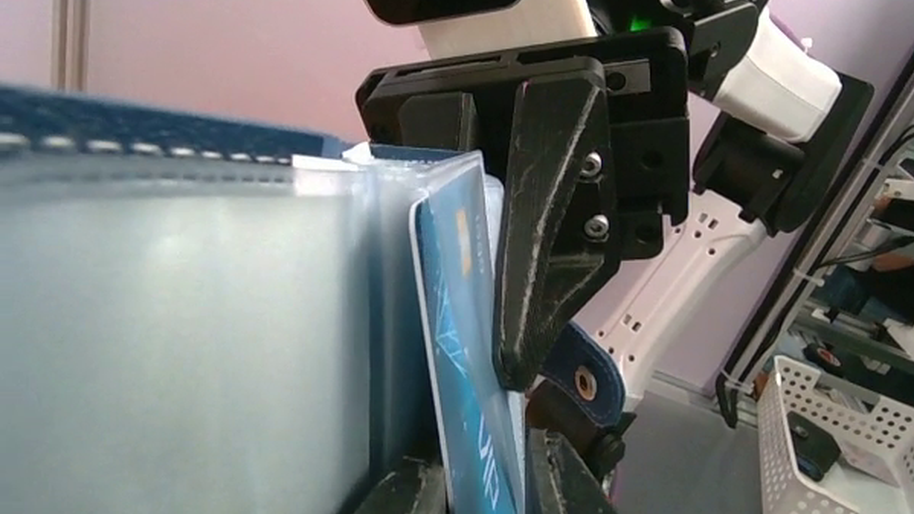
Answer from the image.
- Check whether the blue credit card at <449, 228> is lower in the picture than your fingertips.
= no
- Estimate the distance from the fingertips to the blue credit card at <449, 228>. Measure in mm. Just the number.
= 39
